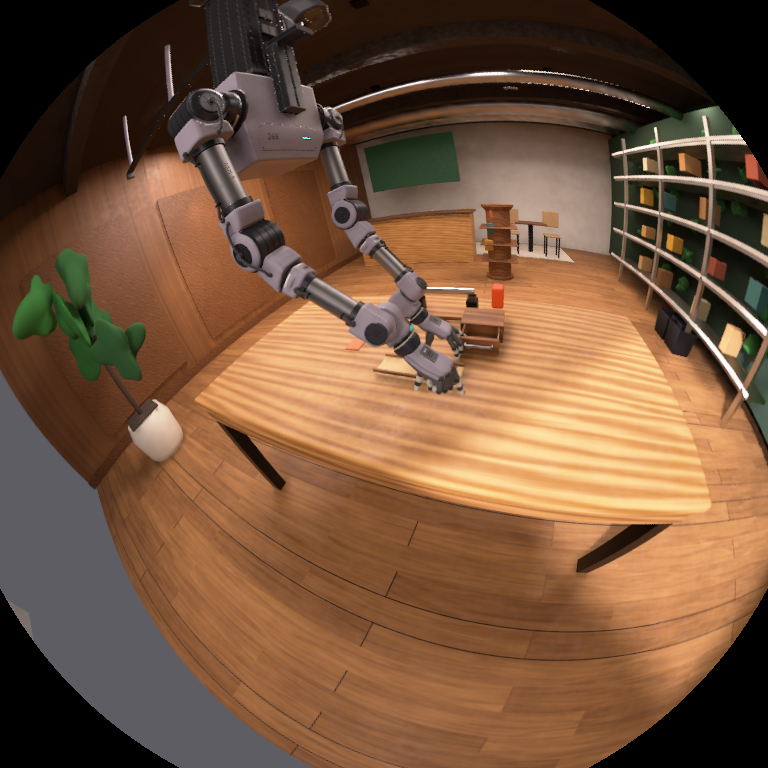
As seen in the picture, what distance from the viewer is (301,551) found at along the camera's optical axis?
1132 mm

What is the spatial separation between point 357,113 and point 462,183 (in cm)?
334.8

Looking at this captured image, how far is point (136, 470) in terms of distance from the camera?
1.735m

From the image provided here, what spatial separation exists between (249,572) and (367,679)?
829mm

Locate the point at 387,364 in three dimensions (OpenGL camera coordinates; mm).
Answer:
(12, 65, -875)

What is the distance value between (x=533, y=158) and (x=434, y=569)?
7.607 m

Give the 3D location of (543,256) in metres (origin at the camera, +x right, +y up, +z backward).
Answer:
(3.315, 2.650, -4.300)

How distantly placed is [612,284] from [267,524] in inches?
213.62

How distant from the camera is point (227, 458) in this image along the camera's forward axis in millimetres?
1726

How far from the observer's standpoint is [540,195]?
442.1 cm

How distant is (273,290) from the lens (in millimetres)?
4076

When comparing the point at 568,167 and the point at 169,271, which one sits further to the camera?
the point at 568,167

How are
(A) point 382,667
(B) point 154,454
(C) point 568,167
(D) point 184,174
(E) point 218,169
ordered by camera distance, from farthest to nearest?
(C) point 568,167 > (D) point 184,174 > (B) point 154,454 > (A) point 382,667 > (E) point 218,169

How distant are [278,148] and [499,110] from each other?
4802 mm

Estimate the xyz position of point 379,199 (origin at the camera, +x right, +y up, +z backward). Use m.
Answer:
(-0.127, 5.220, -6.151)

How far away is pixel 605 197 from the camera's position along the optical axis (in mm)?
3553

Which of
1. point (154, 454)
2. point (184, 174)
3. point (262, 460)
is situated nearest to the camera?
point (262, 460)

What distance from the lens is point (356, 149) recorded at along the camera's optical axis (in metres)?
5.226

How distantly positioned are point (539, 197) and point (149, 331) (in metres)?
8.056

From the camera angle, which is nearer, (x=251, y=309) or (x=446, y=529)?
(x=446, y=529)

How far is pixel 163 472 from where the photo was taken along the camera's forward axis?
1.683 metres

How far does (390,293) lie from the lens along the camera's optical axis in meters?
3.644

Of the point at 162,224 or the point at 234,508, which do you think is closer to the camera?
the point at 234,508
